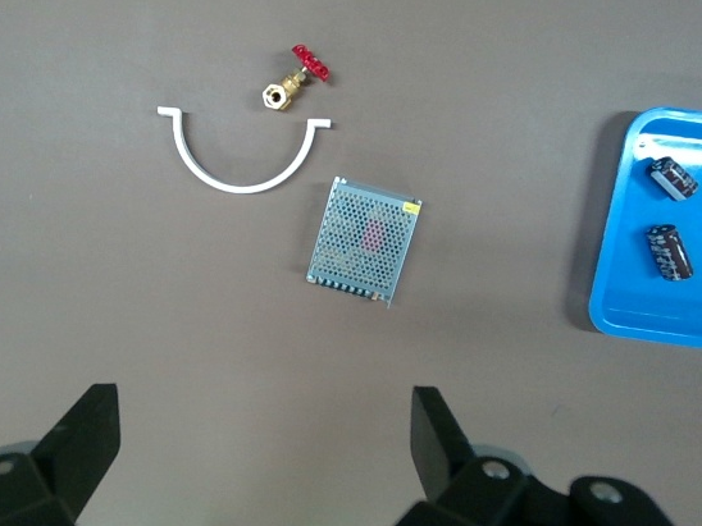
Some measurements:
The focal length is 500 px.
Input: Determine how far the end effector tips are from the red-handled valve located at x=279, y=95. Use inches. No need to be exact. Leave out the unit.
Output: 18
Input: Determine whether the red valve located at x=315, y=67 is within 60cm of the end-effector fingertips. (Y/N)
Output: Y.
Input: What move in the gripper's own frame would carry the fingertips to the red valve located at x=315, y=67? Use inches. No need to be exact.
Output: right: 1, up: 8, forward: 15
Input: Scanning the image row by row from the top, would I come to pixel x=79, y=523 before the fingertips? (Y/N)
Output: N.
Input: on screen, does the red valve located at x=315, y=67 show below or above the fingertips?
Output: Above.
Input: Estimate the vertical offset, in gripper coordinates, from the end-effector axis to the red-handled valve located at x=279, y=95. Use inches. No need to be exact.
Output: up: 7
